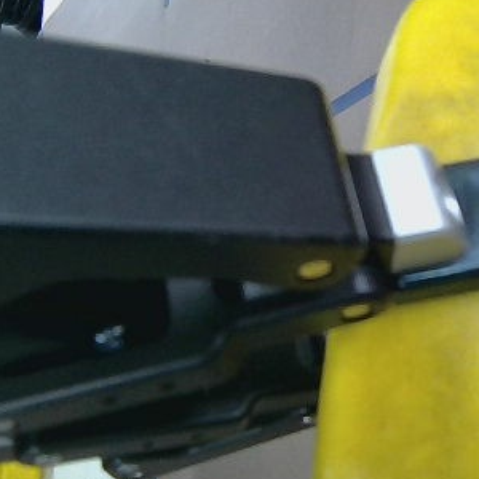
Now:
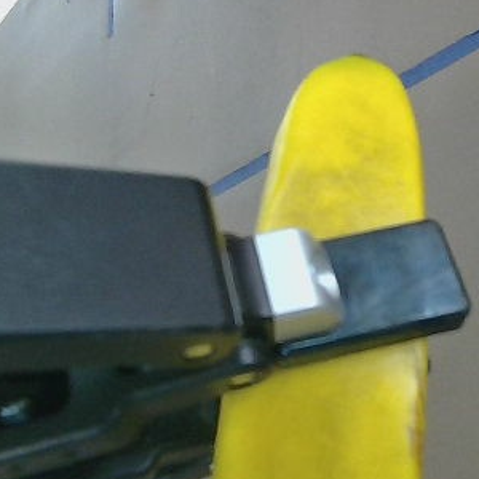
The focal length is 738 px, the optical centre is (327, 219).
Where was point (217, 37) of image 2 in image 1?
out of view
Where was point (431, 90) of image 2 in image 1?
out of view
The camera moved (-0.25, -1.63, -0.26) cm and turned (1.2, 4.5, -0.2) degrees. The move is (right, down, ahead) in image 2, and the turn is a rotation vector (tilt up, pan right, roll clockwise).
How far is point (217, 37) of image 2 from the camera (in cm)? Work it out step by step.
Same point in image 1: out of view, so can't triangulate
Depth by eye ≈ 51.9 cm
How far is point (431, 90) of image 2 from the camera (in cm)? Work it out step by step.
Same point in image 1: out of view, so can't triangulate
Depth by eye ≈ 35.5 cm
